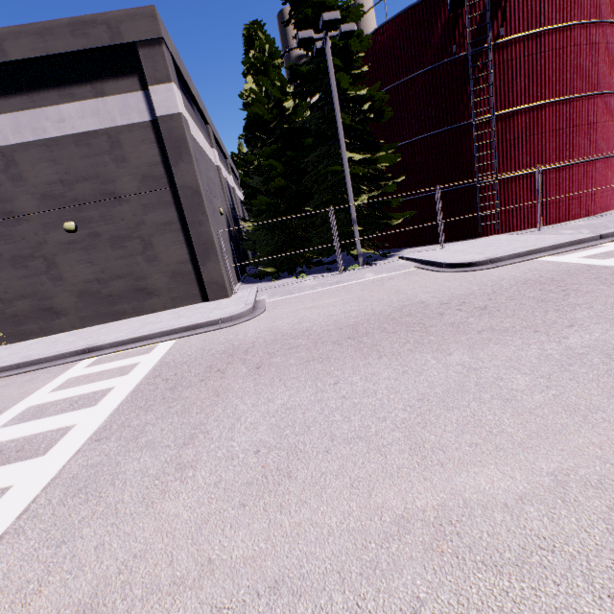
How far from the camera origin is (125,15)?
11.0 m

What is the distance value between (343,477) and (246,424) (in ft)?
5.81

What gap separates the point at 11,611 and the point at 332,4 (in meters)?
20.4

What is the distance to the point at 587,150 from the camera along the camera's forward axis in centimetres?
1608

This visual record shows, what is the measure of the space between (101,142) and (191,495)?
13895 millimetres

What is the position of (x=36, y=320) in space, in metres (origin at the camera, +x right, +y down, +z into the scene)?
(-11.57, 0.60, 13.16)

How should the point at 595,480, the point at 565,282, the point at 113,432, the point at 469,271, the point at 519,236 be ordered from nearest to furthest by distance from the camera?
the point at 595,480 < the point at 113,432 < the point at 565,282 < the point at 469,271 < the point at 519,236

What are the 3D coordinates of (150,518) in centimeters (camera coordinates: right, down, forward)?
(-159, 215, 312)

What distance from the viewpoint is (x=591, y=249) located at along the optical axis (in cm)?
1019

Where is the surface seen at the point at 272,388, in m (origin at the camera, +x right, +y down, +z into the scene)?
(-0.59, 1.40, 5.29)

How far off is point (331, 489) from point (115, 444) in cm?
345

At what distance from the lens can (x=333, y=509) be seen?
2.81 metres

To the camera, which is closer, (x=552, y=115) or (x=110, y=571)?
(x=110, y=571)

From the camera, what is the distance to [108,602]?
7.91 feet

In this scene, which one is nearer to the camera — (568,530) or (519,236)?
(568,530)

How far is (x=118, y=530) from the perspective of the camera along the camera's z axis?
3.06 m

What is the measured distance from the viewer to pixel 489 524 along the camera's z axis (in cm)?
241

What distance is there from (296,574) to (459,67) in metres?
20.9

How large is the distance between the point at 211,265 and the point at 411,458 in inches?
465

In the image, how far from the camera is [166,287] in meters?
13.5

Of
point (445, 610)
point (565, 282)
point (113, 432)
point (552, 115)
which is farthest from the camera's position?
point (552, 115)

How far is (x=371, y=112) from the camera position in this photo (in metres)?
15.5

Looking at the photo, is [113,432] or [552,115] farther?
[552,115]
